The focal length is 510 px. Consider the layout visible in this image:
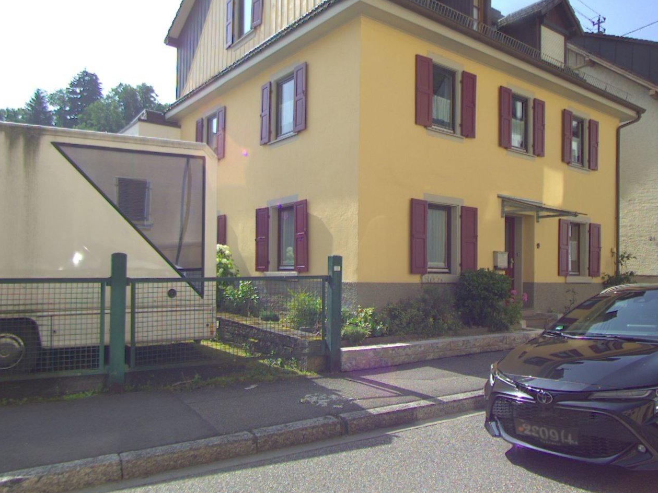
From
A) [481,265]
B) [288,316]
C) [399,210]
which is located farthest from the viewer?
[481,265]

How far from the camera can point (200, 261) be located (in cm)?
750

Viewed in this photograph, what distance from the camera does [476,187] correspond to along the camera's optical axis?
11107 mm

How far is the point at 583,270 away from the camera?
13.9 m

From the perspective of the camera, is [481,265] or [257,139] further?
[257,139]

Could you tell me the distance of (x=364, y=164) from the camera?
9.10 metres

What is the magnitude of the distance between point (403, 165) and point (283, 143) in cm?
268

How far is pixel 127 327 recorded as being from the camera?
6.09m

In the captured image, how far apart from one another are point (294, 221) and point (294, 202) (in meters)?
0.35

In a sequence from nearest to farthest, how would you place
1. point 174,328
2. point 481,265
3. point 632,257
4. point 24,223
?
point 24,223, point 174,328, point 481,265, point 632,257

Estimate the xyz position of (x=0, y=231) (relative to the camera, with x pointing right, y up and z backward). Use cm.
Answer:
(-410, 18, -633)

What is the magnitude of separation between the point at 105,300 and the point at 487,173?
8.40 metres

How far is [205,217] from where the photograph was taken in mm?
7536

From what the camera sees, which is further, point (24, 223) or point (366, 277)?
point (366, 277)

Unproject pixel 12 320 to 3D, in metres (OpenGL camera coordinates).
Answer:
(-4.02, -0.91, -6.40)

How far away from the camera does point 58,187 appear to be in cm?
659

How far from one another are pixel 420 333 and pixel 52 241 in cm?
589

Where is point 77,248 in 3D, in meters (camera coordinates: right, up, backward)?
(-3.33, -0.02, -6.73)

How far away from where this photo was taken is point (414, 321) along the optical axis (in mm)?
9210

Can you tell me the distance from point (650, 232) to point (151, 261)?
1614 cm

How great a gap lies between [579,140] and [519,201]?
13.8ft

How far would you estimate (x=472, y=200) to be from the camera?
11.0 m

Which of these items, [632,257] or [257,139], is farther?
[632,257]
